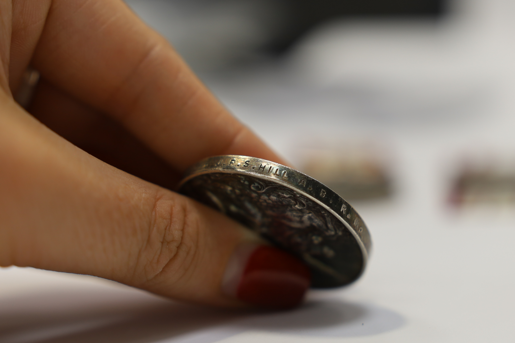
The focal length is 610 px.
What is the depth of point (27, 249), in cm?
9.5
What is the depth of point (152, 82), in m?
0.135
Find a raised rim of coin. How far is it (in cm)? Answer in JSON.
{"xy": [295, 185], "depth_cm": 9.9}
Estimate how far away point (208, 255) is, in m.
0.116
